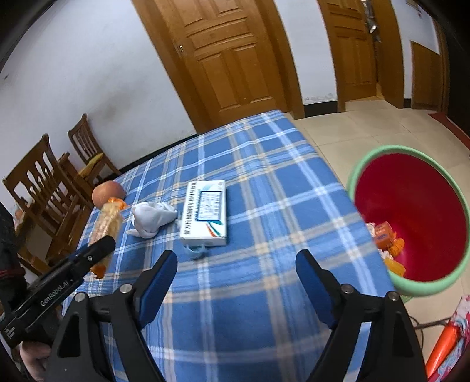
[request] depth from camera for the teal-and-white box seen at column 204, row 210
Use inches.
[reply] The teal-and-white box seen at column 204, row 210 sits about 8.1 inches away.
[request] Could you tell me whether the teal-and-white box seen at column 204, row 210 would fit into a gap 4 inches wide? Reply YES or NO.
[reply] YES
